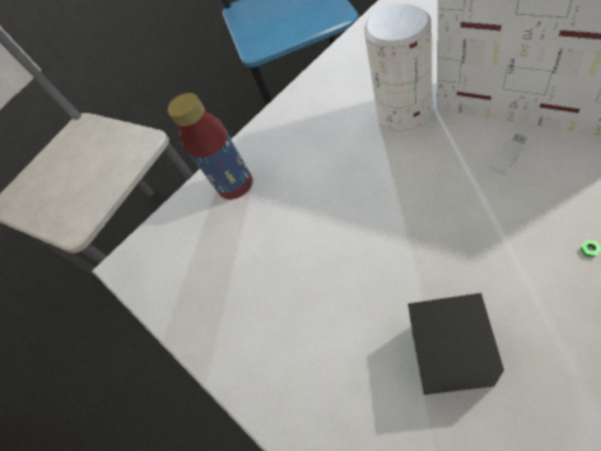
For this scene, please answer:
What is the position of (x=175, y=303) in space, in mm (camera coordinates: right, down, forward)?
(-124, 77, 440)

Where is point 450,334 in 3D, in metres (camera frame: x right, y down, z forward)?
(0.107, 0.078, 0.299)

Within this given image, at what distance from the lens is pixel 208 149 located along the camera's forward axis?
421mm

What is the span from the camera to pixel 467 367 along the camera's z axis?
285 millimetres

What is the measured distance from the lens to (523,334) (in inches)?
13.23

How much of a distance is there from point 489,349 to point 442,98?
0.29 metres

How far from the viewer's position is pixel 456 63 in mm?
414

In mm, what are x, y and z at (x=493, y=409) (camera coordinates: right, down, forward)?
(146, 139, 317)

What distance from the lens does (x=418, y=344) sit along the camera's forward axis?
0.30 m

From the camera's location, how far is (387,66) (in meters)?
0.40

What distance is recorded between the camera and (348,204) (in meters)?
0.45

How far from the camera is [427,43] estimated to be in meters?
0.39

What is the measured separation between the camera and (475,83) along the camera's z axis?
0.42 meters
